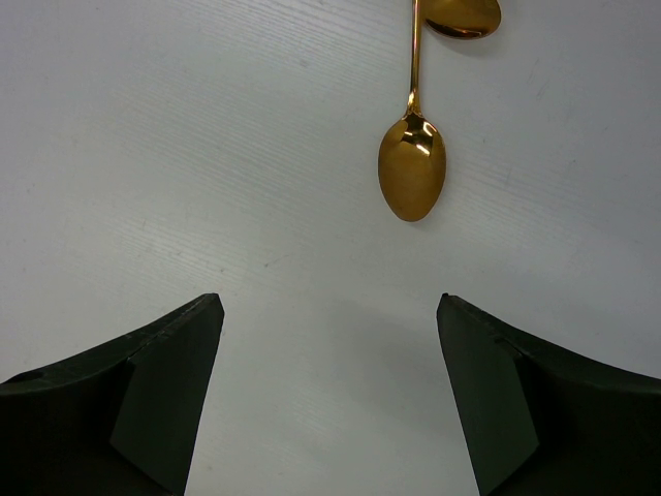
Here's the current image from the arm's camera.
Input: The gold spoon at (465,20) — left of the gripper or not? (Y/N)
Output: N.
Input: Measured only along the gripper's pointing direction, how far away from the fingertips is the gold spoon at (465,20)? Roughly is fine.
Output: Approx. 16 centimeters.
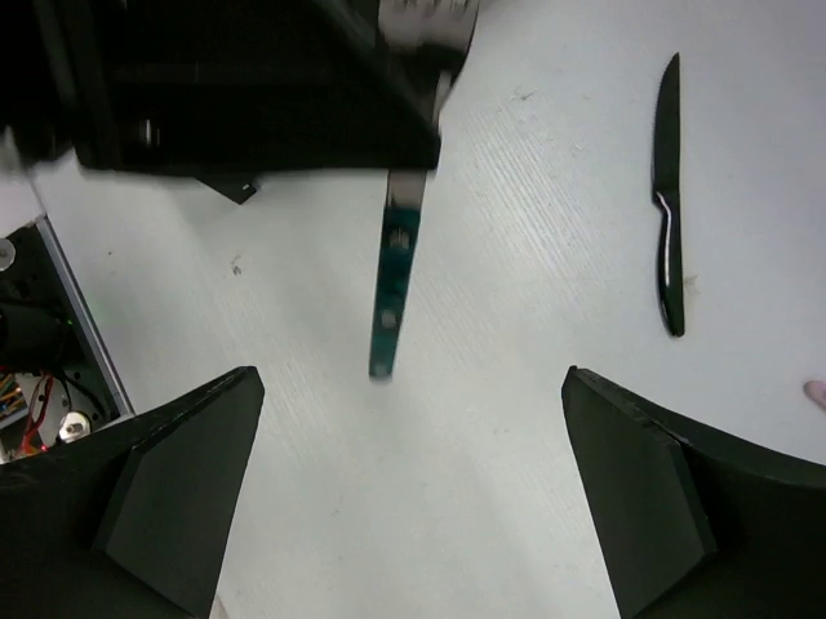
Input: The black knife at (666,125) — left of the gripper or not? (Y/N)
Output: N.
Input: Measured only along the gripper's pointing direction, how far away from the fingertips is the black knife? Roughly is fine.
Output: Approx. 27 centimeters.
